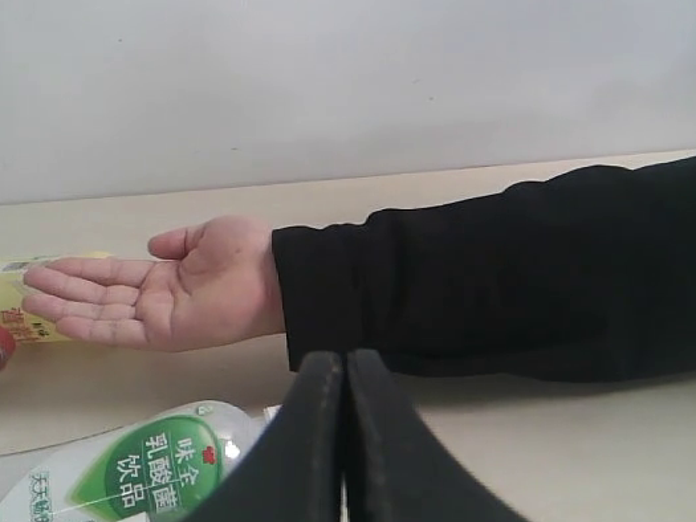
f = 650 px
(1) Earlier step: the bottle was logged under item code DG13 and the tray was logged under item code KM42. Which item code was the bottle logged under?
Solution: DG13
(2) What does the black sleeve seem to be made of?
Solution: Soft fabric
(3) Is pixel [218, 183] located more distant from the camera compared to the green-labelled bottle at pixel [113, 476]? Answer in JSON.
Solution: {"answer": true}
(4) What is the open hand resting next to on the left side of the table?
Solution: The hand is next to a yellow package, which lies partly behind its fingers.
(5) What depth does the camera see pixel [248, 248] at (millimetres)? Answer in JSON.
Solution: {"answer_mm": 364}
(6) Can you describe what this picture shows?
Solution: An arm in dark clothing lies palm up on a pale table, with a green-labelled bottle and a yellow item nearby and dark gripper jaws in the foreground.
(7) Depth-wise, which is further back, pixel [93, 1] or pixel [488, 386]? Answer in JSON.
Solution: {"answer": "pixel [93, 1]"}
